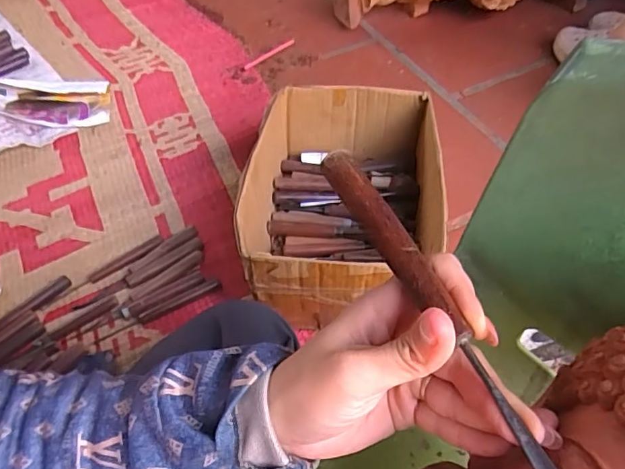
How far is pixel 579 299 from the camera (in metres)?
0.28

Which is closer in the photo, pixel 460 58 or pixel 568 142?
pixel 568 142

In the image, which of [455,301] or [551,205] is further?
[551,205]

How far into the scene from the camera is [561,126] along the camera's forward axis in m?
0.25

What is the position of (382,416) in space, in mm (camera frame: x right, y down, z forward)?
(35, 90, 243)

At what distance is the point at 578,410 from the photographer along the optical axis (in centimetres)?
19.1

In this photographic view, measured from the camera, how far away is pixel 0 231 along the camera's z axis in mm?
803

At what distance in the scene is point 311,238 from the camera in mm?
737

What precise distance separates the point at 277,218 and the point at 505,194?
20.04 inches

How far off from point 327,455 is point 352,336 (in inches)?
2.59

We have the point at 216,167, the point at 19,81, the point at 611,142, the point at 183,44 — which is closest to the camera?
the point at 611,142

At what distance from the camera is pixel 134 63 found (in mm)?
1092

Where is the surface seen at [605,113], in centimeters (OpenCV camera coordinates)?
(13.2, -5.3, 23.3)

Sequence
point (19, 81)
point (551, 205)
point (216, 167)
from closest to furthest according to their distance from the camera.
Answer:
point (551, 205), point (216, 167), point (19, 81)

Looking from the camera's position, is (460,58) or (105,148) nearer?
(105,148)

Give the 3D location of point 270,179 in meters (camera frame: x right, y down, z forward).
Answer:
(-0.061, -0.078, 0.767)

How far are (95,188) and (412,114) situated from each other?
0.52 m

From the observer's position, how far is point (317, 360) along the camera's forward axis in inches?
8.80

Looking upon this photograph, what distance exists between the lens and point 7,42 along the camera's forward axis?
1.09 m

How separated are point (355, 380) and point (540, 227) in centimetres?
14.2

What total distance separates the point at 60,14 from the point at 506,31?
3.223 feet

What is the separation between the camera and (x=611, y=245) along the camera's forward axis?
0.835 ft

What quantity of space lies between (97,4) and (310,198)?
82.7cm
